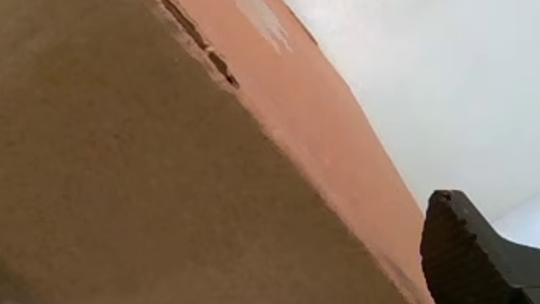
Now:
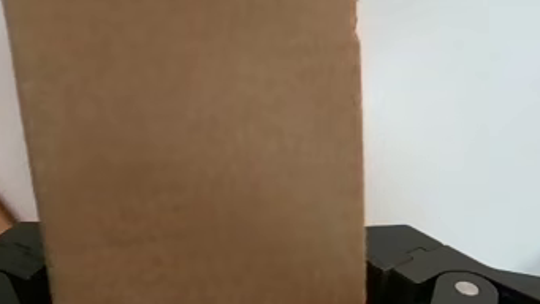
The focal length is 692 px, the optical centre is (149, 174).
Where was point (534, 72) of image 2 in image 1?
out of view
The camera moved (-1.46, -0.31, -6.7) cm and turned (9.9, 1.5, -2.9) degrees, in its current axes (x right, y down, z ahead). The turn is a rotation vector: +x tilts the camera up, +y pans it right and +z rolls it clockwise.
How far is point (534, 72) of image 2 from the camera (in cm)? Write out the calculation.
In image 1: out of view, so can't triangulate
Estimated depth: about 41.4 cm
